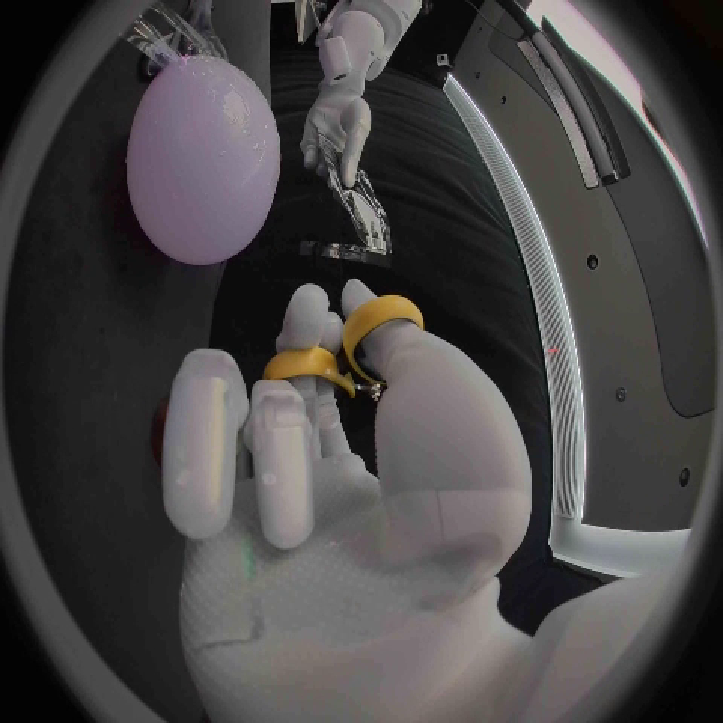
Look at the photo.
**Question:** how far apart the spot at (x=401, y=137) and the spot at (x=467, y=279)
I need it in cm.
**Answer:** Approximately 93.0 centimeters.

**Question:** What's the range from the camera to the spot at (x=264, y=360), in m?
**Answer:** Estimated at 0.645 meters.

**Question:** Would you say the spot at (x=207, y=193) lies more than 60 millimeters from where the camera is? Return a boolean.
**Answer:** true

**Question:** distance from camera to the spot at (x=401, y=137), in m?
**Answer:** It's about 1.049 meters away.

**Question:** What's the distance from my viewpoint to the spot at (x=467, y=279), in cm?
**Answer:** I'd estimate 93.7 centimeters.

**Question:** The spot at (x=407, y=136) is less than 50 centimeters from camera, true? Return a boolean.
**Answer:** false

